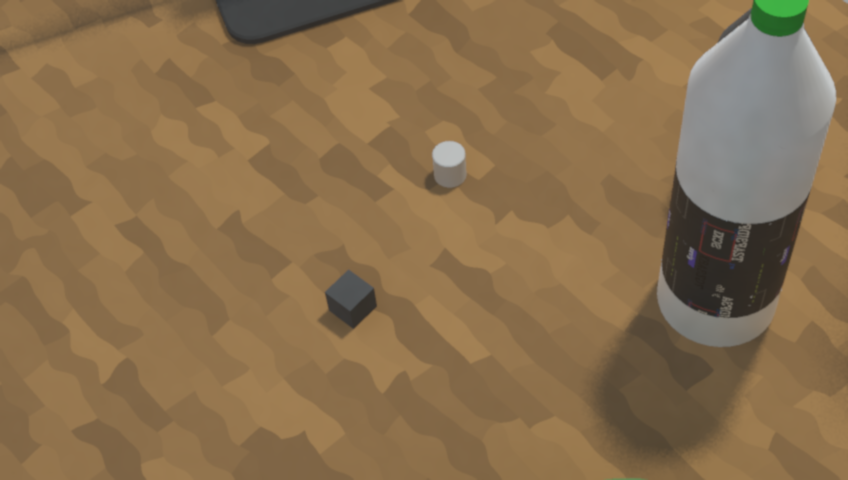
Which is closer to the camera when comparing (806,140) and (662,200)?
(806,140)

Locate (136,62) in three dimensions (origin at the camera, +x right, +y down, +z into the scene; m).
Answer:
(-0.252, -0.156, 1.177)

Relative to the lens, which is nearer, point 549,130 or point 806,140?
point 806,140

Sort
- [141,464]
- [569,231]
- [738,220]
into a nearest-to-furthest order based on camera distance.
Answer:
[738,220]
[141,464]
[569,231]

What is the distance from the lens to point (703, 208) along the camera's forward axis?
859 millimetres

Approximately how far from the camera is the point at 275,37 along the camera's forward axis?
46.41 inches

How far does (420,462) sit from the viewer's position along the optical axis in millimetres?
941

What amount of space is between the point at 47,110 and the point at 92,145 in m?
0.061

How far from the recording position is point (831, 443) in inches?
36.60

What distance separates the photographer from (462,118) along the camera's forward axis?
1.117 metres

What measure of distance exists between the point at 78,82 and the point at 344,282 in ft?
1.113

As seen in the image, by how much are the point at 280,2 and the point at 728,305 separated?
0.500m

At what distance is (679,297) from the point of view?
37.57 inches

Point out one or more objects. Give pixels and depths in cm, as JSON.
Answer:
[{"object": "bottle", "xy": [743, 175], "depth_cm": 81.3}]

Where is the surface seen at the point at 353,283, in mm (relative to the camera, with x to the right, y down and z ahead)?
(-53, 32, 999)

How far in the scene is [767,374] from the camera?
3.160ft

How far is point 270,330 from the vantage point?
1.010m

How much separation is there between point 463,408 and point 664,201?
0.787 feet
